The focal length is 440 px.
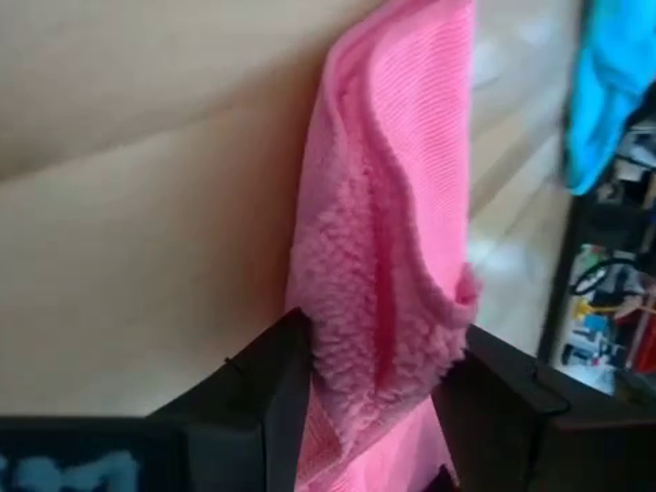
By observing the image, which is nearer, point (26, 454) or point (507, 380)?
point (26, 454)

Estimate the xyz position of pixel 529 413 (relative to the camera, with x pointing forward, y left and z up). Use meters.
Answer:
(0.060, -0.027, -0.023)

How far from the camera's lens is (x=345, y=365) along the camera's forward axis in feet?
0.321

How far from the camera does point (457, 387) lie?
0.083m

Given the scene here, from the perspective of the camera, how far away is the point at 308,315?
3.93 inches

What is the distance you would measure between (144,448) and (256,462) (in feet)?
0.080

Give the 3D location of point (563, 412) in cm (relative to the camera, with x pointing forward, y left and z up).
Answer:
(5.8, -3.1, -2.2)

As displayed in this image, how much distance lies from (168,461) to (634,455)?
4.3cm

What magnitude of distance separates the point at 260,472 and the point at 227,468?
0.015 m

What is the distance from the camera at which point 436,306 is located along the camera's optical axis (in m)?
0.091

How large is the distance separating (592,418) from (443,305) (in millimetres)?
37

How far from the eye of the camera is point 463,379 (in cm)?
8.0

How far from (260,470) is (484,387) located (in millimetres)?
38

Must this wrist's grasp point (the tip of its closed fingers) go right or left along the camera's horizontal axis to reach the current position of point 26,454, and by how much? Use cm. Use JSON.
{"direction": "left", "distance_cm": 3.3}

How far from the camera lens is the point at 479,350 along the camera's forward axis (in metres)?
0.079

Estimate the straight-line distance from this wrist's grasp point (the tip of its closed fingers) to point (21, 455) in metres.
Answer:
0.082

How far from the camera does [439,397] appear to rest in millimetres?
92

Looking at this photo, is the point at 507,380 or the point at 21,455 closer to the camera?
the point at 21,455

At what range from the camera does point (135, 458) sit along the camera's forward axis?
35mm

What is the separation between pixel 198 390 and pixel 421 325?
0.048 m

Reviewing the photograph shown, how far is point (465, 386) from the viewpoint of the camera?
0.080 metres

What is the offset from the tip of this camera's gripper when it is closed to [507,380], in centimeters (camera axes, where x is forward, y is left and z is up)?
(-4.2, -1.8, -0.2)

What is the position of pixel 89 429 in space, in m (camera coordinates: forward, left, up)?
(0.034, 0.019, -0.014)
